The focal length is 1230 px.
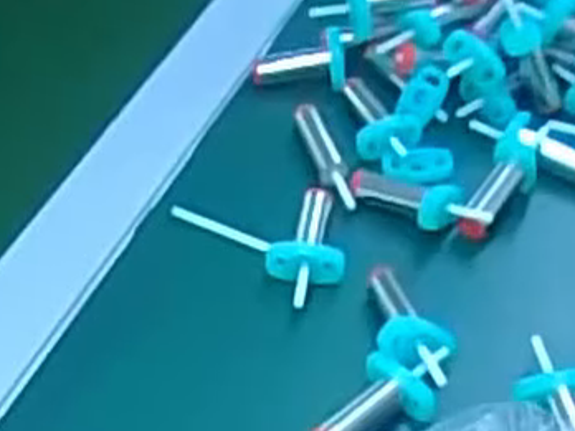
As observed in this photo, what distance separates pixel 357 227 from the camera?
0.529 meters

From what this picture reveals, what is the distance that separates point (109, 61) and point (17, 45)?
0.079 m

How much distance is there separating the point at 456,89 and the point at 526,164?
55mm

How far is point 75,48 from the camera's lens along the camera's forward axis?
0.997 m

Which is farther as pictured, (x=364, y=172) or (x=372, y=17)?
(x=372, y=17)

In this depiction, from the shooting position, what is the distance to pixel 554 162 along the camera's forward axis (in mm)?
541

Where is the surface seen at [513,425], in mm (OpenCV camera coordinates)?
(71, 66, 387)

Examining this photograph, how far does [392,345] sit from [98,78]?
62.2 centimetres

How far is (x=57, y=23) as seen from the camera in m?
0.976

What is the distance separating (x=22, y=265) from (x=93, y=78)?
511 mm

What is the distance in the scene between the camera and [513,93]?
22.53 inches

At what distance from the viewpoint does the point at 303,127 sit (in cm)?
55.7

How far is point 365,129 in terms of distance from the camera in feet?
1.811

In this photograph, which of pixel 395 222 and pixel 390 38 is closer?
pixel 395 222

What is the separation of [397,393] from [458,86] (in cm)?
17.4

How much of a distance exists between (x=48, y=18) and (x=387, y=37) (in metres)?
0.445

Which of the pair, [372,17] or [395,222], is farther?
[372,17]

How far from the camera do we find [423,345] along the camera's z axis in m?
0.461

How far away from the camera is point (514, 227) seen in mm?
535

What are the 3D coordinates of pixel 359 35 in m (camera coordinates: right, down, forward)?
(0.035, -0.088, 0.600)

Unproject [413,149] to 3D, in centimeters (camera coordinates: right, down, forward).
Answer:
(5.8, -3.0, 55.8)
